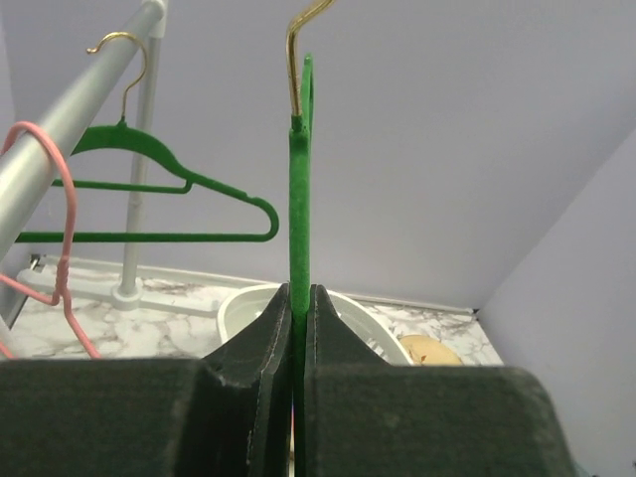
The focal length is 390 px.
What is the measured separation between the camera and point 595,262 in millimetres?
910

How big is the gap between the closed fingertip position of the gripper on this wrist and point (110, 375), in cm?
11.7

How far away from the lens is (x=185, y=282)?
881 mm

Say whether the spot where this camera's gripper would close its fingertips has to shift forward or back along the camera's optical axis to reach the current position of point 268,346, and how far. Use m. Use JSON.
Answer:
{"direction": "back", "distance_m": 0.062}

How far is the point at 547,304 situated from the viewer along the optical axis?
1.010 meters

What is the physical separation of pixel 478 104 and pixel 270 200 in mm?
462

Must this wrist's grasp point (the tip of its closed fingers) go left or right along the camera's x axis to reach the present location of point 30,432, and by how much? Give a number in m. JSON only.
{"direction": "left", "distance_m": 0.017}

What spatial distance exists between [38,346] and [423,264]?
0.853m

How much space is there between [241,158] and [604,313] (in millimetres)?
870

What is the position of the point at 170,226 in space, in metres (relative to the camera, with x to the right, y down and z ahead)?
(-0.320, -0.037, 0.827)

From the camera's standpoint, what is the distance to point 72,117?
201 mm

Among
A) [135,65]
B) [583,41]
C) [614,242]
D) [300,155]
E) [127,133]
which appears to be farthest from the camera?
[614,242]

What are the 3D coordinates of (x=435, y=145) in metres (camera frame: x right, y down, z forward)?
(0.241, -0.204, 0.813)

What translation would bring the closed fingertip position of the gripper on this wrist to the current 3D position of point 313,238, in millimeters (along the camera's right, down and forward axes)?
(-10, -29, 767)

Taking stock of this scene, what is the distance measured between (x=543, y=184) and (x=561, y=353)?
0.419 meters

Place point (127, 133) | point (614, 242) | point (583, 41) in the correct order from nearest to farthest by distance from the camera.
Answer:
1. point (127, 133)
2. point (583, 41)
3. point (614, 242)

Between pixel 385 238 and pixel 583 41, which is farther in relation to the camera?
pixel 385 238

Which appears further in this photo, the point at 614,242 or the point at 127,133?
the point at 614,242

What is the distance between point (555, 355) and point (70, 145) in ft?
3.622

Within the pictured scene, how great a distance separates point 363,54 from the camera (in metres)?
0.672

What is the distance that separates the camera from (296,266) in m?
0.114

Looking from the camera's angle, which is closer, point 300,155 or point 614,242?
point 300,155

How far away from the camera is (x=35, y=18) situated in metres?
0.561

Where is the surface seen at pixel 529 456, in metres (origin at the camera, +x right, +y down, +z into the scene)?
(0.016, 0.016, 0.029)

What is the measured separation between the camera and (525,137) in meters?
0.837

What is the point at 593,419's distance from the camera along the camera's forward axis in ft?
2.818

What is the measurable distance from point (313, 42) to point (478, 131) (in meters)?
0.393
